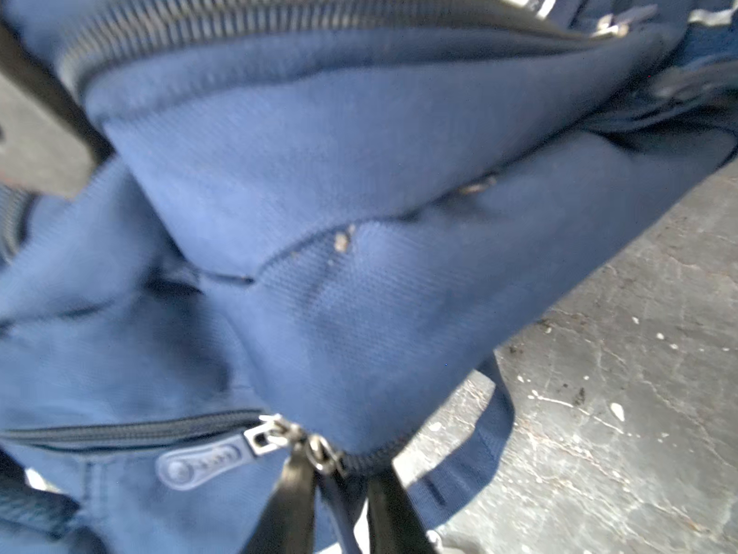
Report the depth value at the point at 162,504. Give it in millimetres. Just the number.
95
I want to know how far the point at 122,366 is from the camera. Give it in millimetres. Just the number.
71
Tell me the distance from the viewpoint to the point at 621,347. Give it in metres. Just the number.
0.19
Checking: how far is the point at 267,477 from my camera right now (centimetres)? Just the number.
10
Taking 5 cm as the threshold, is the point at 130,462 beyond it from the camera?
yes
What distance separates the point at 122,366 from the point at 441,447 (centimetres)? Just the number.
19
